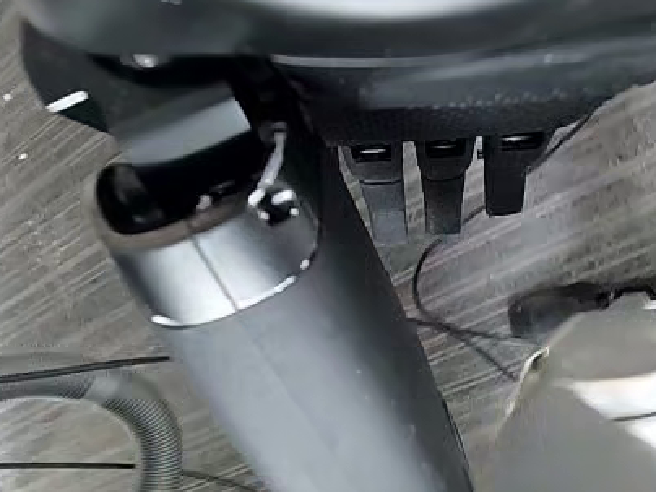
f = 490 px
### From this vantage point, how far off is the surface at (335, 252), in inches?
2.8 inches

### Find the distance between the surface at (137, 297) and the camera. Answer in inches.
2.7 inches

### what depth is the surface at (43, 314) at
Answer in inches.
39.2 inches

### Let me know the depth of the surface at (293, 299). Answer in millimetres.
68 millimetres

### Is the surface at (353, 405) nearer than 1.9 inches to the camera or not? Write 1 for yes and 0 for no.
0

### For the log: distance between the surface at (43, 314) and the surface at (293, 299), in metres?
1.073 metres

